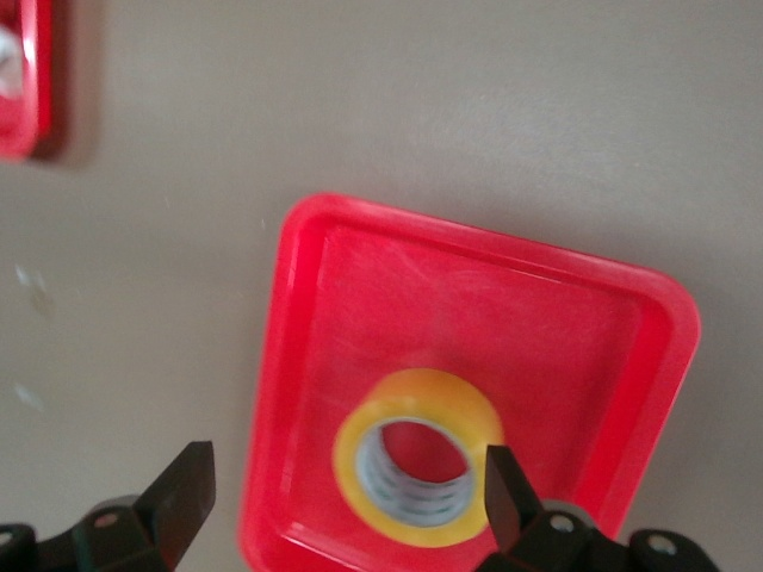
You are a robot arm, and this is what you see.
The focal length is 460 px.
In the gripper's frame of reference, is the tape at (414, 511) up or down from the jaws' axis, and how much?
down by 116 millimetres
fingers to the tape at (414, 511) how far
191 millimetres
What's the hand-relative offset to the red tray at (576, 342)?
right by 138 millimetres, up by 8 millimetres, forward by 139 millimetres
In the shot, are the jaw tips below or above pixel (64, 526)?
above
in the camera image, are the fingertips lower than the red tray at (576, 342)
yes
